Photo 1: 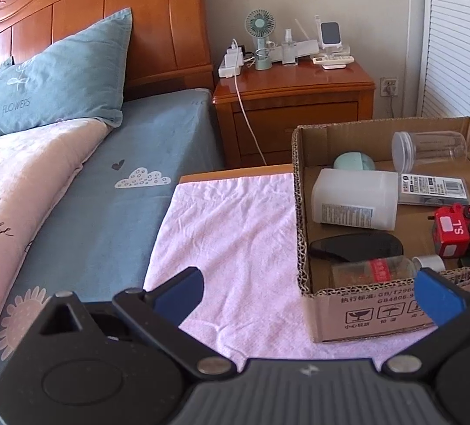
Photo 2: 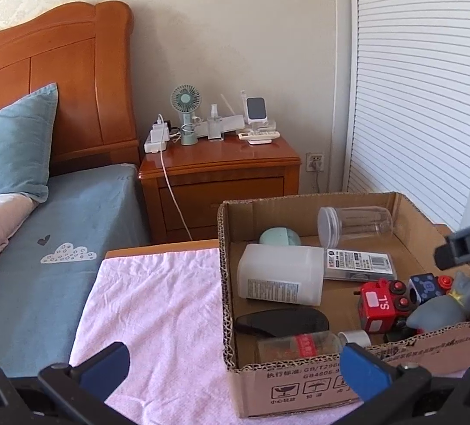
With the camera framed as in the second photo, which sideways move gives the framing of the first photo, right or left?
Left.
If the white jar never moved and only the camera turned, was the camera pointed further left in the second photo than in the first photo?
No.
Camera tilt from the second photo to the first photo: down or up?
Down.
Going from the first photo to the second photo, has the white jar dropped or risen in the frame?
Dropped.
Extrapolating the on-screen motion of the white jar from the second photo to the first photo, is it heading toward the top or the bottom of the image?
The top.
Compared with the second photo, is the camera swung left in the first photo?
Yes.
